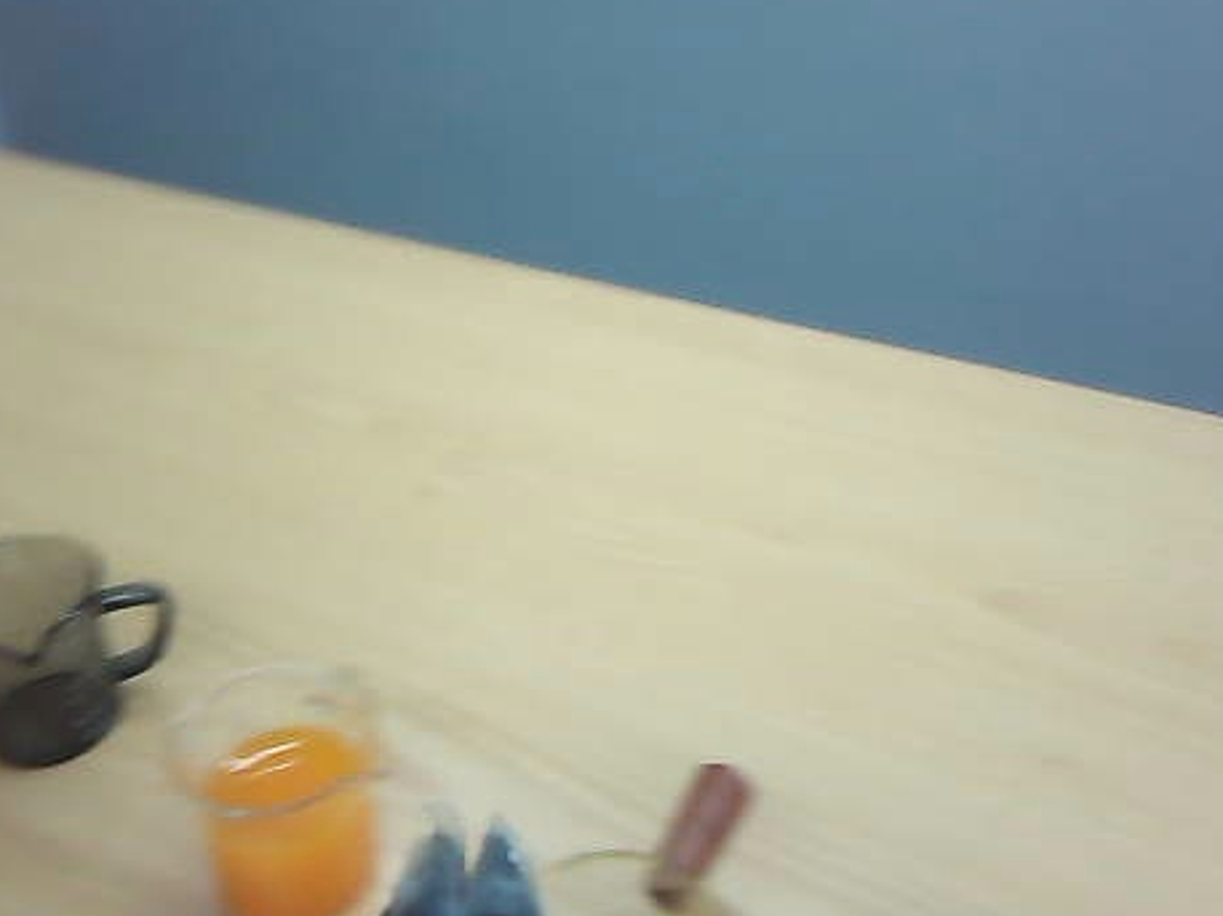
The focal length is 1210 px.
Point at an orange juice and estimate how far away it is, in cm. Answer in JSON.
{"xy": [289, 831], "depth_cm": 35.0}
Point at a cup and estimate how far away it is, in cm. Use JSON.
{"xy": [12, 610], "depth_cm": 44.0}
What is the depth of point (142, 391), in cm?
63.9
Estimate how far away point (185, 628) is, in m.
0.49
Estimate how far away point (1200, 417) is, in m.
0.63
